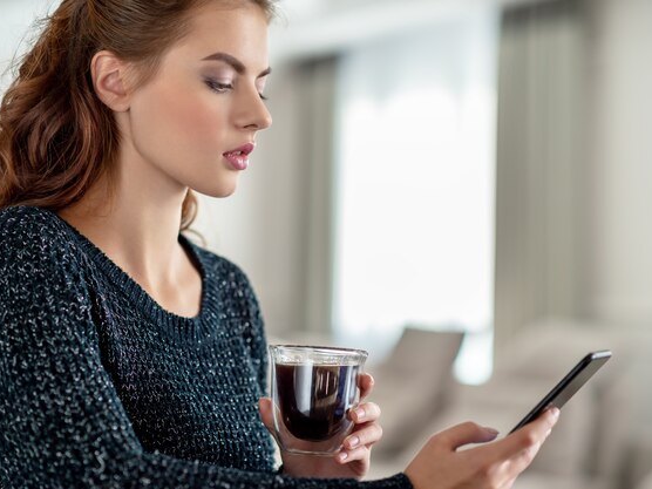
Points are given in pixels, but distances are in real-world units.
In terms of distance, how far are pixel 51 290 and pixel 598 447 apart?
3.26m

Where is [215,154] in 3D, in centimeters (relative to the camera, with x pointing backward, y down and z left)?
(-119, -12, 14)

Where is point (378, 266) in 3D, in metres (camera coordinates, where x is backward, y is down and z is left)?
(-6.79, 0.16, -0.38)

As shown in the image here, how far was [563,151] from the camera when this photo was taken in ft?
18.4

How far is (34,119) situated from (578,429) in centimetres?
287

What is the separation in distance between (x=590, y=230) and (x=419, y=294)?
4.62ft

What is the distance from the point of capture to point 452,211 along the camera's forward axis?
20.7ft

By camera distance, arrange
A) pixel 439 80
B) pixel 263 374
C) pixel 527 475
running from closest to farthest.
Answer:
pixel 263 374
pixel 527 475
pixel 439 80

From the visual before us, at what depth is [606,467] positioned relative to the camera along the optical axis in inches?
151

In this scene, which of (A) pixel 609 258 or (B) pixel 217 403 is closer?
(B) pixel 217 403

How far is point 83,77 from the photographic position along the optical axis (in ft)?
4.20

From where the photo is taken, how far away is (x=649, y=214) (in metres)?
5.31

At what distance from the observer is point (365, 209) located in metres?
6.92

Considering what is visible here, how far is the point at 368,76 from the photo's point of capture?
6821mm

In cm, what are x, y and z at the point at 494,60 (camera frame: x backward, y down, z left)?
(-599, -119, -109)

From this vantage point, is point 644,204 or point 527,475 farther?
point 644,204

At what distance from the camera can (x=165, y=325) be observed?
4.08ft

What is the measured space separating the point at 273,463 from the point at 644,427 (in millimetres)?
3798

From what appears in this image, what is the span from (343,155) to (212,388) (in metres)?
5.84

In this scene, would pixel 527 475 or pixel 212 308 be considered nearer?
pixel 212 308

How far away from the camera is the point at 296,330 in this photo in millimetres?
7281

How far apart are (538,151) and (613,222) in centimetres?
63

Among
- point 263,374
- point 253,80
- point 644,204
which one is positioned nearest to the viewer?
point 253,80
